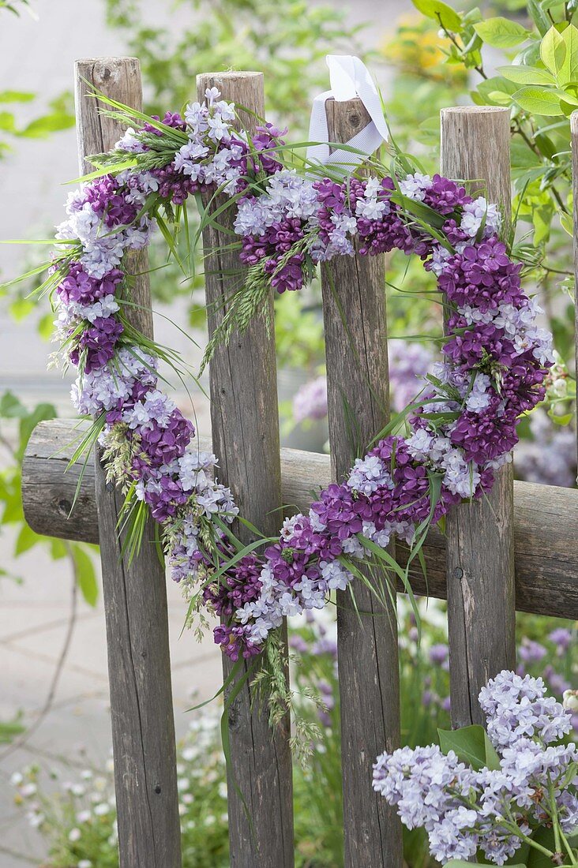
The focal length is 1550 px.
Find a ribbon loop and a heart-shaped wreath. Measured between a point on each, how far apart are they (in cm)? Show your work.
Ribbon loop: pixel (342, 91), depth: about 121.0 cm
Heart-shaped wreath: pixel (290, 262), depth: about 120.3 cm
Difference across the image: about 14.0 cm
Depth difference = 121.0 - 120.3 = 0.7 cm
Straight-line distance = sqrt(difference across the image^2 + depth difference^2) = sqrt(14.0^2 + 0.7^2) = 14.0 cm
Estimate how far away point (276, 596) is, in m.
1.26
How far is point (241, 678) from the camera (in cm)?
130.7
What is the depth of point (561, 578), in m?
1.26
